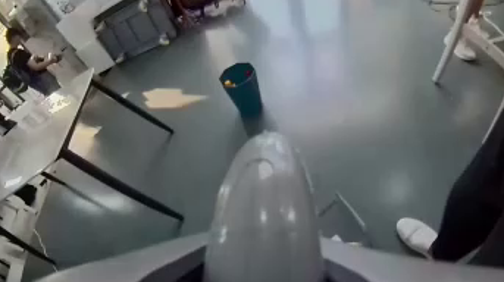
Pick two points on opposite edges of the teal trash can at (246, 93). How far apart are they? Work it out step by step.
Physical size ≈ 35.6 cm
Endpoints: (232, 64), (258, 117)
Size in pixels = √((258 - 232)² + (117 - 64)²) = 59 px
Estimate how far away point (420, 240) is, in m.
0.609
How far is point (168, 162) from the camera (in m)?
1.355
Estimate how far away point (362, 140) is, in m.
0.998
